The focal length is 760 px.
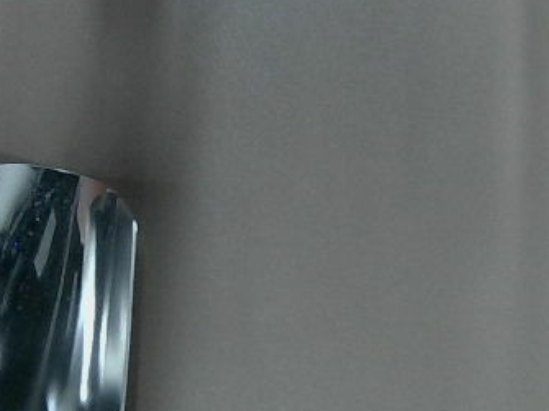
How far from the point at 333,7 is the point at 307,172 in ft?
0.210

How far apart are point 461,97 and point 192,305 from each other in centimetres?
12.9

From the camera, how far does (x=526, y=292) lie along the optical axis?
0.952ft

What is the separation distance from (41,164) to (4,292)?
0.051 metres

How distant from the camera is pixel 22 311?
26.2 cm

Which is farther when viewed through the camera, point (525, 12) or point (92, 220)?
point (525, 12)

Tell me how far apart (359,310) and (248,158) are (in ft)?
0.234

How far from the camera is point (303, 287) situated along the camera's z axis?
286 mm

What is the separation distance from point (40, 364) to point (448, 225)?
158 mm

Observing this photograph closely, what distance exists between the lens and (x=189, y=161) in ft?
0.938

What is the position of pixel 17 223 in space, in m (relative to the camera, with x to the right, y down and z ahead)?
(-0.092, 0.006, 0.268)

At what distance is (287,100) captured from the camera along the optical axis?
289 mm

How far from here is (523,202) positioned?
11.49 inches

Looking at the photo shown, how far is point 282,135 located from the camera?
288mm

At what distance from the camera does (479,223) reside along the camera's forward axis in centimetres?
29.1

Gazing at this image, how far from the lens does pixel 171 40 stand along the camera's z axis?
0.945 feet

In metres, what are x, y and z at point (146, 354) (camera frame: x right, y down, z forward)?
(-0.048, 0.056, 0.281)

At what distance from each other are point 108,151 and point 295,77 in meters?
0.076

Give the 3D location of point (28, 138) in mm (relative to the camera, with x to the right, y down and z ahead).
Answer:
(-93, -25, 283)
